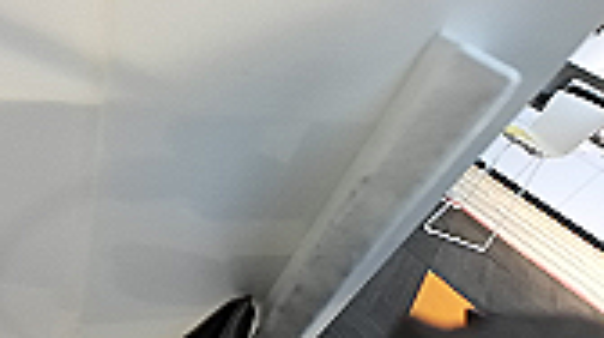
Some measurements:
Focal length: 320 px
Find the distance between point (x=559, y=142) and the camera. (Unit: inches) 66.0 inches
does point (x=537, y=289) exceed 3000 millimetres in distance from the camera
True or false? False
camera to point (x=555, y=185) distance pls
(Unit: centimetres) 303.8 centimetres
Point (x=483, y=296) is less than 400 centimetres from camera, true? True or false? True
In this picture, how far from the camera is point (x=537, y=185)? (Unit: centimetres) 312.9 centimetres
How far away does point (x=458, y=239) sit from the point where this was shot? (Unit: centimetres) 226.6 centimetres
